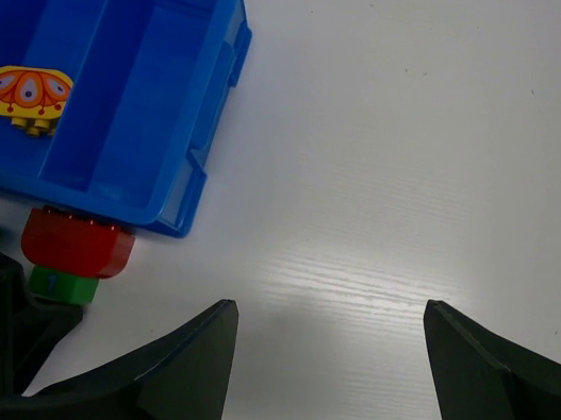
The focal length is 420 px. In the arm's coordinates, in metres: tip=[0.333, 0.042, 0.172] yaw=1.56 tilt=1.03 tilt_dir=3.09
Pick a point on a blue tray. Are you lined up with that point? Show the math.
Blue tray: pixel (151, 55)
Spot straight below the gripper: (317, 315)
Error right in the image ≈ -0.138 m
Error up in the image ≈ 0.214 m
Image right, in the arm's axes = (cos(yaw), sin(yaw)) = (cos(1.56), sin(1.56)) = (0.011, 1.000)
Image up, in the arm's axes = (-sin(yaw), cos(yaw)) = (-1.000, 0.011)
Move = error right × image right + error up × image up = -0.138 × (0.011, 1.000) + 0.214 × (-1.000, 0.011) = (-0.216, -0.136) m
Goal = tip + move = (0.333, 0.042) + (-0.216, -0.136) = (0.117, -0.094) m
Distance to move = √((-0.216)² + (-0.136)²) = 0.255 m
Lined up (within 0.02 m)? 0.255 ≥ 0.02, so no
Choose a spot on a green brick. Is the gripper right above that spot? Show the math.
Green brick: pixel (56, 285)
Spot straight below the gripper: (317, 315)
Error right in the image ≈ -0.183 m
Error up in the image ≈ 0.021 m
Image right, in the arm's axes = (cos(yaw), sin(yaw)) = (cos(1.56), sin(1.56)) = (0.011, 1.000)
Image up, in the arm's axes = (-sin(yaw), cos(yaw)) = (-1.000, 0.011)
Move = error right × image right + error up × image up = -0.183 × (0.011, 1.000) + 0.021 × (-1.000, 0.011) = (-0.023, -0.183) m
Goal = tip + move = (0.333, 0.042) + (-0.023, -0.183) = (0.310, -0.141) m
Distance to move = √((-0.023)² + (-0.183)²) = 0.184 m
Lined up (within 0.02 m)? 0.184 ≥ 0.02, so no
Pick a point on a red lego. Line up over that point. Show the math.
Red lego: pixel (68, 242)
Spot straight below the gripper: (317, 315)
Error right in the image ≈ -0.178 m
Error up in the image ≈ 0.051 m
Image right, in the arm's axes = (cos(yaw), sin(yaw)) = (cos(1.56), sin(1.56)) = (0.011, 1.000)
Image up, in the arm's axes = (-sin(yaw), cos(yaw)) = (-1.000, 0.011)
Move = error right × image right + error up × image up = -0.178 × (0.011, 1.000) + 0.051 × (-1.000, 0.011) = (-0.053, -0.177) m
Goal = tip + move = (0.333, 0.042) + (-0.053, -0.177) = (0.280, -0.135) m
Distance to move = √((-0.053)² + (-0.177)²) = 0.185 m
Lined up before moving (within 0.02 m)? 0.185 ≥ 0.02, so no
